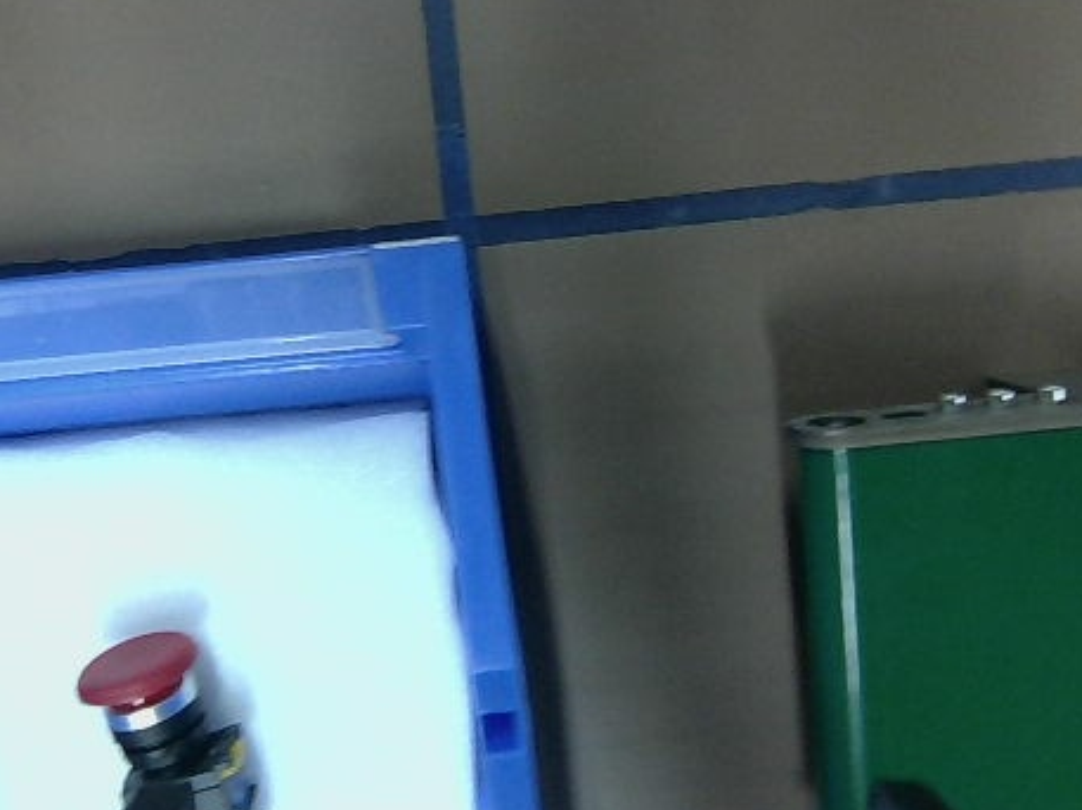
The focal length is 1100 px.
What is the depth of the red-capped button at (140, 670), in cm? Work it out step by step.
Physical size ~ 3.6 cm
Endpoints: (82, 700), (196, 643)
Apparent size = sqrt((196 - 82)**2 + (700 - 643)**2) = 127 px
Distance from the camera = focal length * physical size / apparent size = 1100 * 3.6 / 127 = 31.2 cm
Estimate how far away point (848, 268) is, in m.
0.371
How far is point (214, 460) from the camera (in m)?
0.347
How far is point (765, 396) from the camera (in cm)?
37.8
